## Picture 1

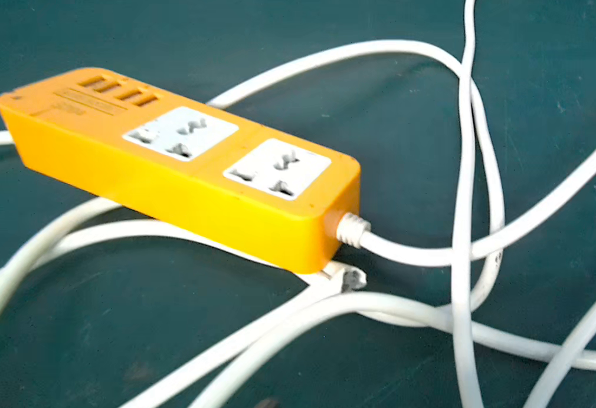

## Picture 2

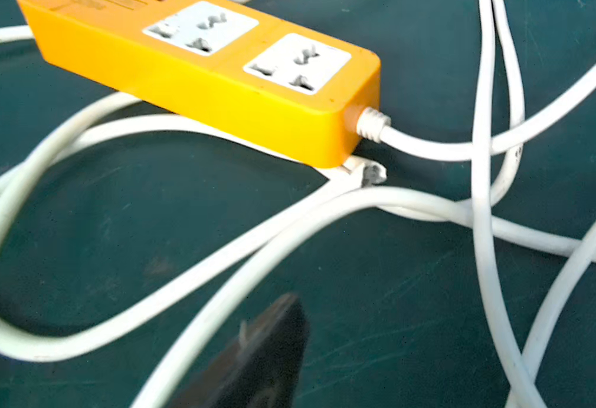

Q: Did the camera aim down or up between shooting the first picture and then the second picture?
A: down
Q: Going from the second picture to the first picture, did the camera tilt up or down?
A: up
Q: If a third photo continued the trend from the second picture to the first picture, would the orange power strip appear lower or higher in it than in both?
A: lower
